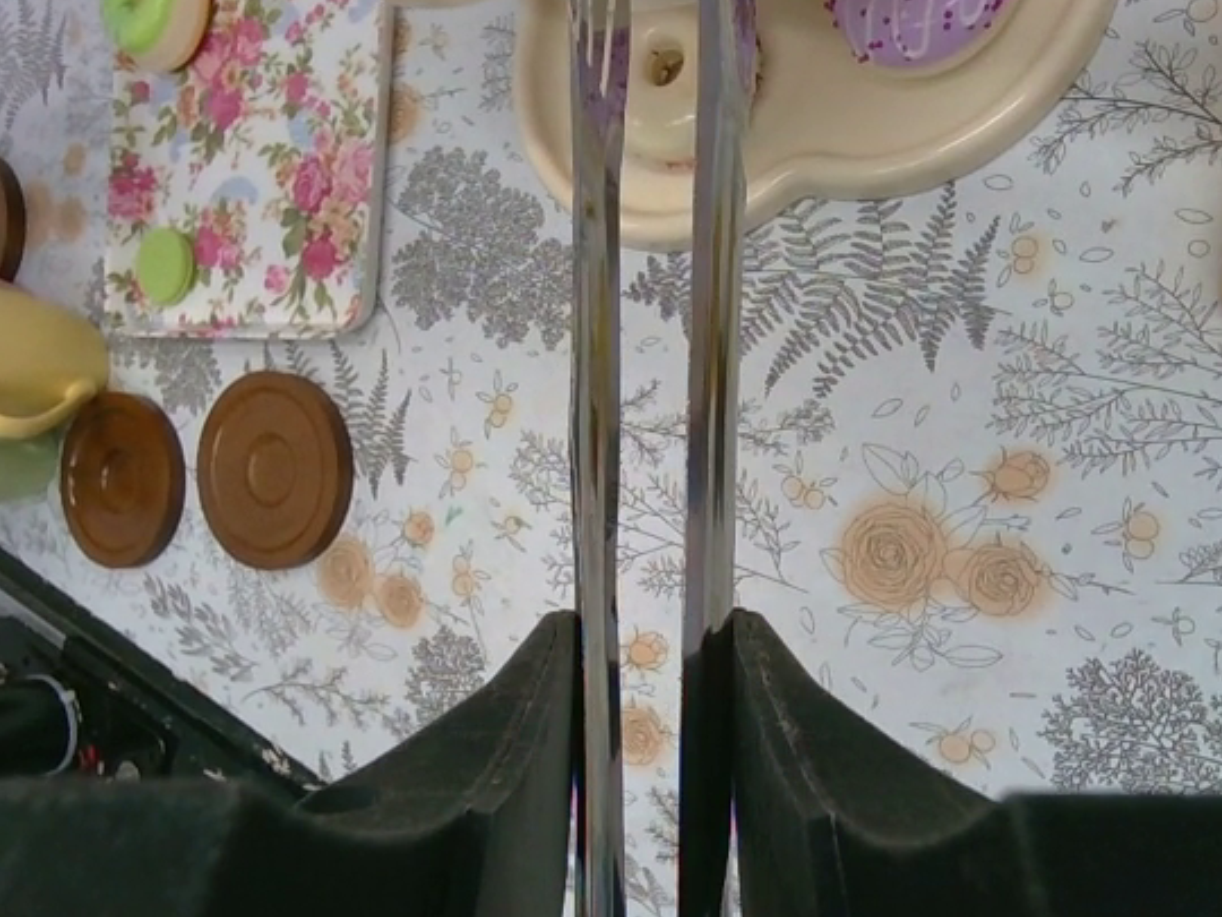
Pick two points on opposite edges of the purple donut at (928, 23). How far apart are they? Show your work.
True span ≈ 5.8 cm
Opposite edges: (833, 15), (1001, 15)
Apparent span = 1001 - 833 = 168 px
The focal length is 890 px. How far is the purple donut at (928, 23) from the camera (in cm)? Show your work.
Distance from the camera = focal length × true span / apparent span = 890 × 5.8 / 168 = 30.7 cm
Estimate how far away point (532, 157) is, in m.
0.399
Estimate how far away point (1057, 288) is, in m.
0.321
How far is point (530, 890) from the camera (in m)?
0.082
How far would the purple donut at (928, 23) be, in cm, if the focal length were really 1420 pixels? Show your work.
Distance from the camera = focal length × true span / apparent span = 1420 × 5.8 / 168 = 49.0 cm
